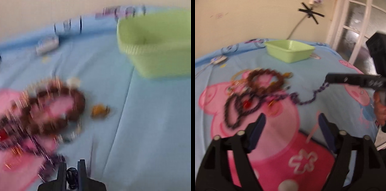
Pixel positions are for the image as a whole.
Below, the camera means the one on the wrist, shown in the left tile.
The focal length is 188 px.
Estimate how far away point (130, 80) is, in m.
0.246
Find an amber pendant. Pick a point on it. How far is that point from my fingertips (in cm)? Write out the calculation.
Where the fingertips would meet: at (73, 173), depth ≈ 12.9 cm
Amber pendant: at (100, 110), depth ≈ 21.5 cm
Ahead = object depth - fingertip depth = 21.5 - 12.9 = 8.6 cm
Right of the fingertips ≈ 3.2 cm
Down from the fingertips ≈ -4.9 cm
Total distance = √(ahead² + right² + down²) = √(8.6² + 3.2² + (-4.9)²) = 10.4 cm
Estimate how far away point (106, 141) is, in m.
0.189
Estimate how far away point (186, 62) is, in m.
0.188
